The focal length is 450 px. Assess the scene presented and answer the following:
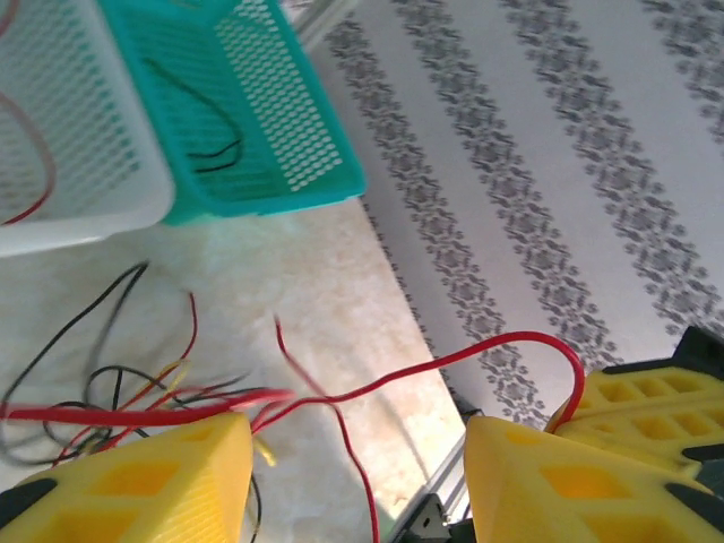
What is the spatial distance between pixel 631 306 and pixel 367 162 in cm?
47.0

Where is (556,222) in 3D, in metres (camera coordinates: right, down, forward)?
(0.290, -0.076, 0.638)

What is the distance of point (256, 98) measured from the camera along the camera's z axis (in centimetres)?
58.6

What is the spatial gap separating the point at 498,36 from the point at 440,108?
12.5 cm

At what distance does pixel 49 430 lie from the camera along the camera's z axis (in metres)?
0.307

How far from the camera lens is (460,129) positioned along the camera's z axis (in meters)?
0.687

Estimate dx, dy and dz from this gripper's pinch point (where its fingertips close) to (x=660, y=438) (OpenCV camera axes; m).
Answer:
(0.098, 0.018, 0.048)

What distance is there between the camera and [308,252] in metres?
0.585

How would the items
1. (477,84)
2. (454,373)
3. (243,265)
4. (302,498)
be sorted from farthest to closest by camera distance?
1. (454,373)
2. (477,84)
3. (243,265)
4. (302,498)

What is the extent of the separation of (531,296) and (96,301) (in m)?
0.576

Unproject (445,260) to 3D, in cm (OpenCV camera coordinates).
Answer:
(15.1, -2.4, 74.5)

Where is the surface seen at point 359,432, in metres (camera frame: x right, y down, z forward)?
(0.006, 0.187, 0.528)

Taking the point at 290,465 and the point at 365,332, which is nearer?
the point at 290,465

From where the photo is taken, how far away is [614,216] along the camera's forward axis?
595mm

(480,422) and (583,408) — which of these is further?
(583,408)

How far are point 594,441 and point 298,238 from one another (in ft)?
1.561

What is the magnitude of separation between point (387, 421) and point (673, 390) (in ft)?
1.467

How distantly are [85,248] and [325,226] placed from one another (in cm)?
32.4

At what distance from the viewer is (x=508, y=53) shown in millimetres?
627

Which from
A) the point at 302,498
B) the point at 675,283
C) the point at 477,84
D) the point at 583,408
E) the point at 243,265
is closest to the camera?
the point at 583,408

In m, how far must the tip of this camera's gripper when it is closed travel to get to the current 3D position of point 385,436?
0.498

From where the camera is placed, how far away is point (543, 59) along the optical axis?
1.980ft

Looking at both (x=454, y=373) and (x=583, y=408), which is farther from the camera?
(x=454, y=373)

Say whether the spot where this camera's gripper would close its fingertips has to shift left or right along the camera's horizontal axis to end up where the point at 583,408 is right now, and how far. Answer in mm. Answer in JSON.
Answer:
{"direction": "right", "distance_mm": 79}

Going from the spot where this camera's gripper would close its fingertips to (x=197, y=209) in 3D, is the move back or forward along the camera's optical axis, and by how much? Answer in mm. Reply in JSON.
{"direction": "forward", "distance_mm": 274}

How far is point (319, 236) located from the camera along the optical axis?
2.017 feet

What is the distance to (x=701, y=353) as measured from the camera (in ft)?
0.614
